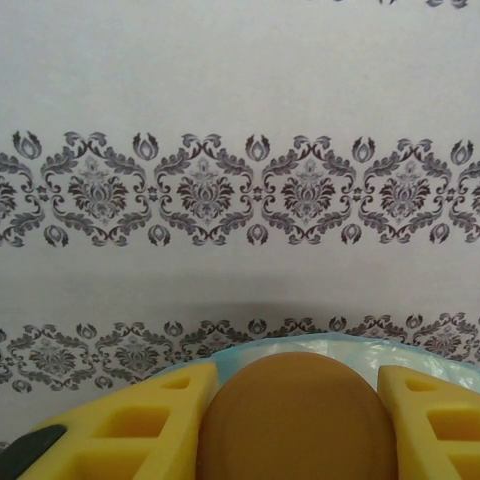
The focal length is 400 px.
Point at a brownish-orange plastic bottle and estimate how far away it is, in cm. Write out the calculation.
Location: (296, 420)
Endpoints: (204, 416), (388, 416)
Size in the image = 388 − 204 = 184 px
True size ≈ 3.6 cm
Distance from the camera = focal length × true size / size in the image = 400 × 3.6 / 184 = 7.8 cm
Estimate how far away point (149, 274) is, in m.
0.254
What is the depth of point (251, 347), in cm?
18.0
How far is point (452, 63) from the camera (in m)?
0.202
